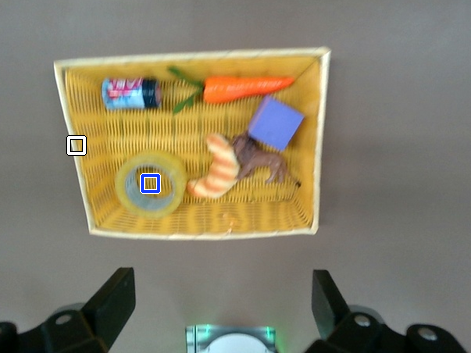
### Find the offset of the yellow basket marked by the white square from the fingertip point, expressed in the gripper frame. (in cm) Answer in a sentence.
The TCP reaches the yellow basket marked by the white square after a tool-frame translation of 24.8 centimetres to the left, 5.7 centimetres up and 30.9 centimetres forward.

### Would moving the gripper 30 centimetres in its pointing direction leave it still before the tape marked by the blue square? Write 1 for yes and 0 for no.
1

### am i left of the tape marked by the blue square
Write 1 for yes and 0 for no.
0

